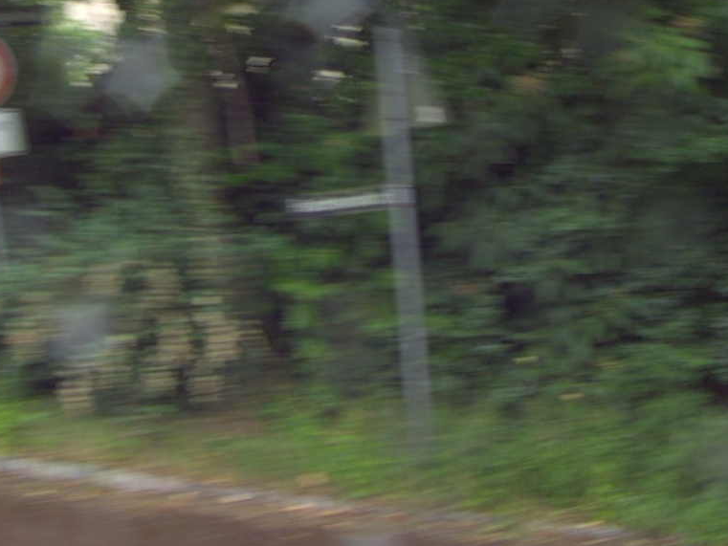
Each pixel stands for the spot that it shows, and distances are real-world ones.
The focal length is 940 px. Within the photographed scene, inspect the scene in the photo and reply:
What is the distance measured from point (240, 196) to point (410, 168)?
144cm

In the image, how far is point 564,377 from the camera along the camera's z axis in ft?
23.3

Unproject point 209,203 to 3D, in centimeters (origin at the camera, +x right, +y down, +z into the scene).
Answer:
(-110, -48, 664)

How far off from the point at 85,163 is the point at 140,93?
119cm

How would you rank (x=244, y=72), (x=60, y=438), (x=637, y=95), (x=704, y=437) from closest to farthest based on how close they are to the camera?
(x=60, y=438)
(x=704, y=437)
(x=637, y=95)
(x=244, y=72)

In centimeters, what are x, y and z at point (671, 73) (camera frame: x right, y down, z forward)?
(172, -111, 588)

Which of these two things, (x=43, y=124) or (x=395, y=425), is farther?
(x=43, y=124)

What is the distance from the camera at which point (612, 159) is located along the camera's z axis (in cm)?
726

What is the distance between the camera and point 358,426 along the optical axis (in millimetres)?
6641

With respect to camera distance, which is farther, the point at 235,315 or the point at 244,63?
the point at 244,63

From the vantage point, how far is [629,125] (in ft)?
22.4

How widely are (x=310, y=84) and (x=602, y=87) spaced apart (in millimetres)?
2030

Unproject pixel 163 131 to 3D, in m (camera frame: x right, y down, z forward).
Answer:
(-1.45, -0.99, 6.67)

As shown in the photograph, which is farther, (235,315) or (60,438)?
(235,315)

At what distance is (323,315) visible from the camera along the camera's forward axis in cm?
730

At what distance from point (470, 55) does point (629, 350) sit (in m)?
2.26

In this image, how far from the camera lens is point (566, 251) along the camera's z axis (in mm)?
7123

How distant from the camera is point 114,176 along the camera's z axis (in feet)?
23.6

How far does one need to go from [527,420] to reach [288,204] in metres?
2.35

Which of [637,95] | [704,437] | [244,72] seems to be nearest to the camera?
[704,437]

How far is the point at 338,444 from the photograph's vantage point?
6101mm

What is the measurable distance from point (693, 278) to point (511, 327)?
4.23ft

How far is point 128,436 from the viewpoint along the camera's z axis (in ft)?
20.0
